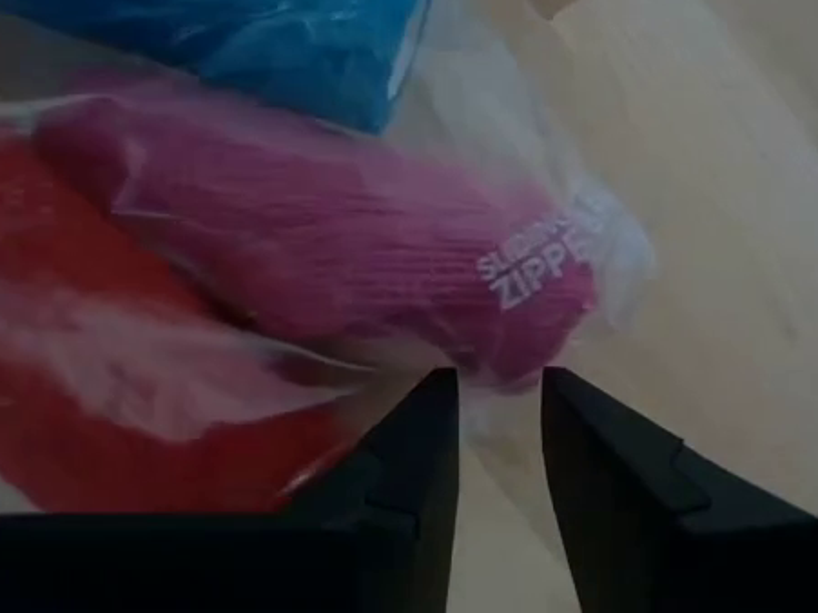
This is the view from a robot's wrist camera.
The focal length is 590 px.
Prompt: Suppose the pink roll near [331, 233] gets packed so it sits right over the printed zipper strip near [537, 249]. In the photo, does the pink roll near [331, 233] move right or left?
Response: right

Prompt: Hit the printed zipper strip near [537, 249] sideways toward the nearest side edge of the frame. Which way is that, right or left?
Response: right

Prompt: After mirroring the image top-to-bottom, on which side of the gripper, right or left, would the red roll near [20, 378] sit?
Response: left

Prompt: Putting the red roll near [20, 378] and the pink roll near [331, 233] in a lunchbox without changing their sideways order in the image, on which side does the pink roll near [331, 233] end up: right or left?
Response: right

